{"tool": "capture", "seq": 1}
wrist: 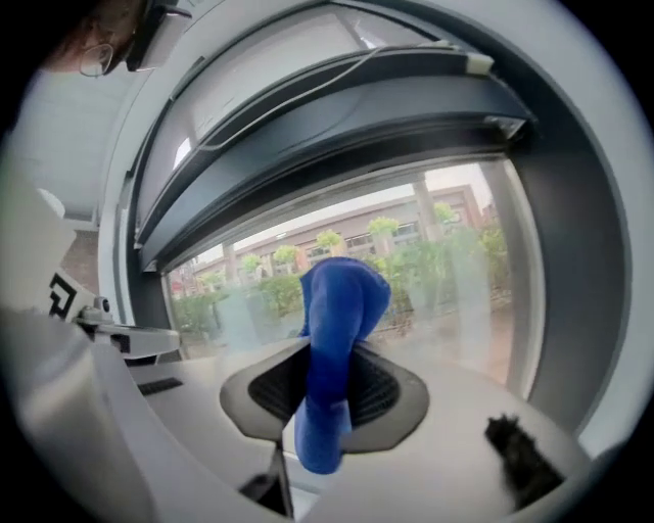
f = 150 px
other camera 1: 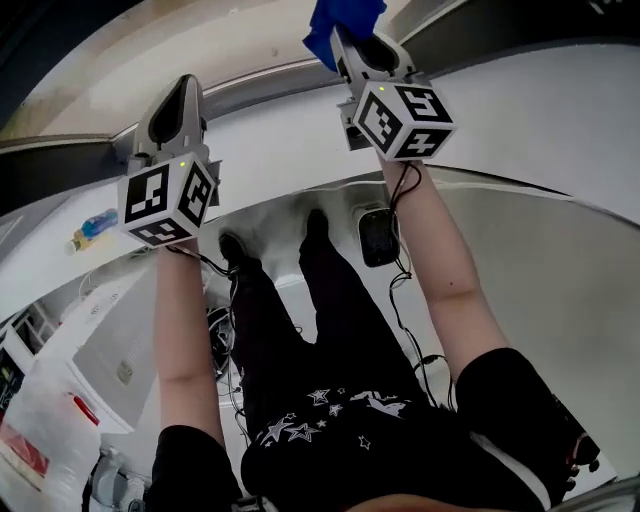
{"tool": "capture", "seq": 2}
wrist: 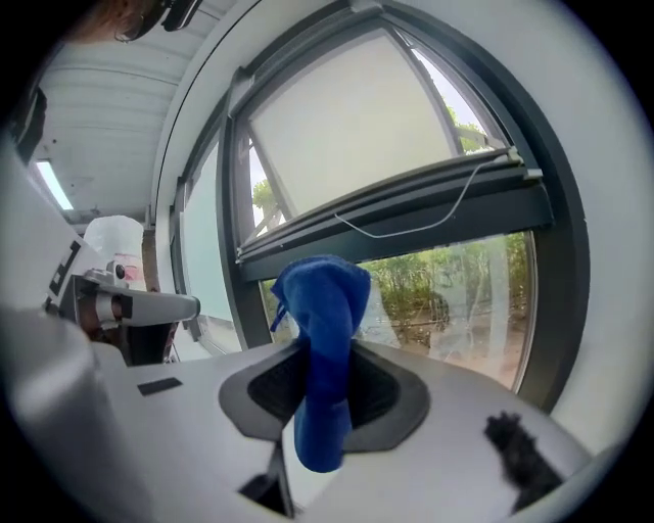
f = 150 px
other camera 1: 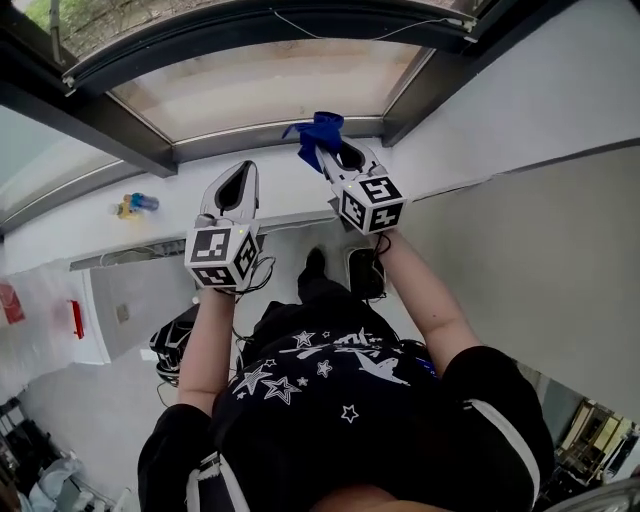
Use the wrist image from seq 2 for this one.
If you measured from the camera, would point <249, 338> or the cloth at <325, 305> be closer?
the cloth at <325, 305>
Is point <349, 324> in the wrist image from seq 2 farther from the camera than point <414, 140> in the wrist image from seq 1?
no
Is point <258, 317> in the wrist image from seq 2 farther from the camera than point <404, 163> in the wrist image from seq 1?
yes
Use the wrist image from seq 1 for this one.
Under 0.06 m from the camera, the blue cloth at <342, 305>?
no
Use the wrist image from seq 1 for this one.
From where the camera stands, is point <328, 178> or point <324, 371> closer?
point <324, 371>
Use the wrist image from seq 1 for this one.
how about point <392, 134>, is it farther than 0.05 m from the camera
yes
